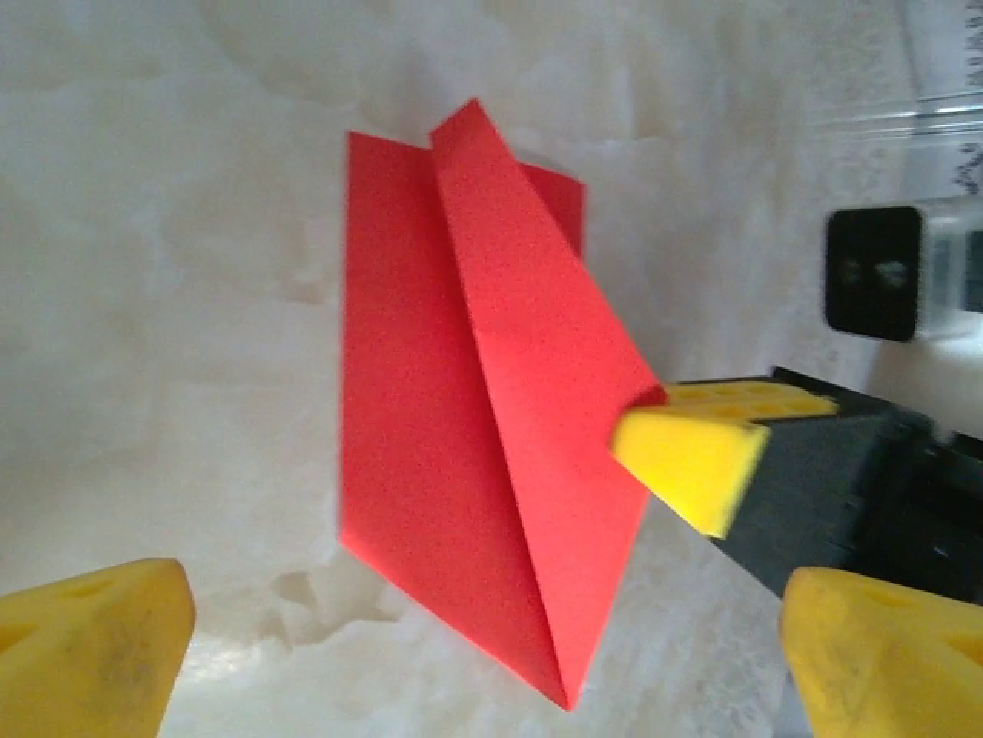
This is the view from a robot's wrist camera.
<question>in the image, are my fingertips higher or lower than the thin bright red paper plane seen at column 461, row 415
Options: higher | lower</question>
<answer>lower</answer>
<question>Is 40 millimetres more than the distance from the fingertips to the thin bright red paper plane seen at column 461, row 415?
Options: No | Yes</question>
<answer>No</answer>
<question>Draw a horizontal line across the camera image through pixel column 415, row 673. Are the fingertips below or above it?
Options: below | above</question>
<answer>above</answer>
